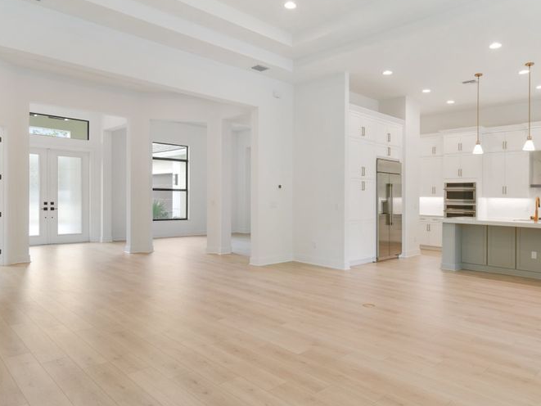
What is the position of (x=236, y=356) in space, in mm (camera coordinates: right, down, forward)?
(-251, 1157, 2926)

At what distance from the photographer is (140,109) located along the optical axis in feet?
29.0

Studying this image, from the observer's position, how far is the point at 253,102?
6822 mm

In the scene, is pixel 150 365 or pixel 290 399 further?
pixel 150 365

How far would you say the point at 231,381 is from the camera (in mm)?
2515

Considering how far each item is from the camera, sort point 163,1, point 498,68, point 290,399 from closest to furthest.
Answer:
point 290,399, point 163,1, point 498,68

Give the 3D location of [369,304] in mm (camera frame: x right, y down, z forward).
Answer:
(1134, 1160, 4317)

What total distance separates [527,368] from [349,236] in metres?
4.23

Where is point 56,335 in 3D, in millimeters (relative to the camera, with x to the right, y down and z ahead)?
(-1820, 1132, 3433)

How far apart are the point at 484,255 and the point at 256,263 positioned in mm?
3902

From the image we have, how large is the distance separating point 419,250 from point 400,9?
534 cm

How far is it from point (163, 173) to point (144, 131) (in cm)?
315

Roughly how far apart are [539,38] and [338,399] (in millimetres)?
5211

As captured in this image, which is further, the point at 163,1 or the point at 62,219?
the point at 62,219

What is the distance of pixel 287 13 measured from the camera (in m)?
5.27

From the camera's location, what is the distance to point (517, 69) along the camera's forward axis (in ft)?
19.7

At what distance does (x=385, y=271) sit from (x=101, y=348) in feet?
15.2

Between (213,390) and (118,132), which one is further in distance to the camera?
(118,132)

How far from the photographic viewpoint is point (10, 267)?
6.85 meters

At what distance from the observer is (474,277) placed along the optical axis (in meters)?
5.76

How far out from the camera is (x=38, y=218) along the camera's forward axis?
32.4 ft

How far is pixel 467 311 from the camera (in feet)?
13.1

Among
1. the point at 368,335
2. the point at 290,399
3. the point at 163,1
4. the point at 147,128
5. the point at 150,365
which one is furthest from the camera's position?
the point at 147,128
